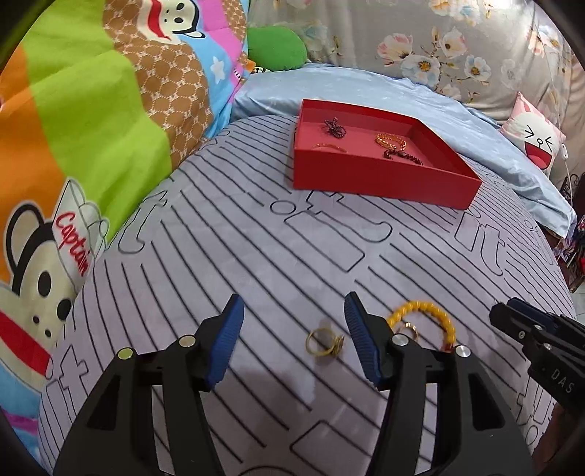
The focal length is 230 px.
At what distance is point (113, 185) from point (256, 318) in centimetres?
22.0

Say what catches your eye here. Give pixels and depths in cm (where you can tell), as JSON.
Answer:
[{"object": "white cartoon cushion", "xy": [538, 143]}, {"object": "light blue pillow", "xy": [494, 147]}, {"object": "red box", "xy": [380, 179], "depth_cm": 22.3}, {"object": "yellow bead bracelet", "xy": [431, 311]}, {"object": "colourful cartoon quilt", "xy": [91, 147]}, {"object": "gold ring", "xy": [324, 343]}]

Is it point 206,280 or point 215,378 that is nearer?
point 215,378

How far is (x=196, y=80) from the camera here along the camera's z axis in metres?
0.28

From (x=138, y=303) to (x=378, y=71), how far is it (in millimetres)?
1307

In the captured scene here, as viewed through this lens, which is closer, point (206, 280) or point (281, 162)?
point (206, 280)

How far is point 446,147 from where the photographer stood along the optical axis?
0.28 meters

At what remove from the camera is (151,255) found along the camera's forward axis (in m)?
0.17

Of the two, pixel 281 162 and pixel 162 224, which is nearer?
pixel 162 224

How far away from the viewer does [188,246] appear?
18.3 centimetres

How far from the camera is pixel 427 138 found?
328 millimetres

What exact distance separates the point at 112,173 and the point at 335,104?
1.254 ft

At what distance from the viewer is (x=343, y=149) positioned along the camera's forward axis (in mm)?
313

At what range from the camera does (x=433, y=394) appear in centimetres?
10.5

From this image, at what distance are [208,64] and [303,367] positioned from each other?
1.533 ft

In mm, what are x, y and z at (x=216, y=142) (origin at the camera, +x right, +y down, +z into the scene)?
(-124, -157, 331)

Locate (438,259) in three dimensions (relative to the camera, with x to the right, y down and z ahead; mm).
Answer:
(141, 21, 184)

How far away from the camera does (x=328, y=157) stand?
210mm
